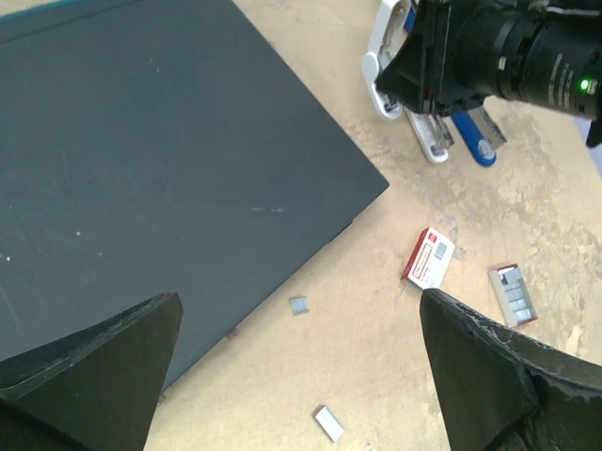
Straight-line distance, point [145, 416] to point [299, 430], in inches? Tell me briefly.
=> approx 9.5 inches
Does the gap between the lens and point [299, 430] exceed 5 inches?
=> yes
Is point [163, 420] less than 20 inches from the camera?
=> yes
Using depth, how far is point [55, 252] from point [163, 420], in inches? Tell me briefly.
=> Close to 5.6 inches.
